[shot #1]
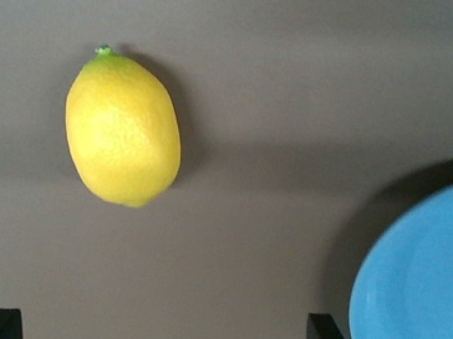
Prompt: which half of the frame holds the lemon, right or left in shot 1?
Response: left

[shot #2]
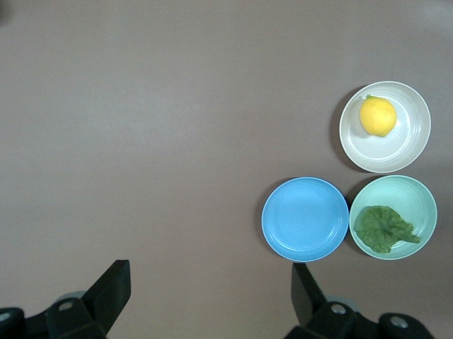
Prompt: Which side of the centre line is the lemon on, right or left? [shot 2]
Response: right

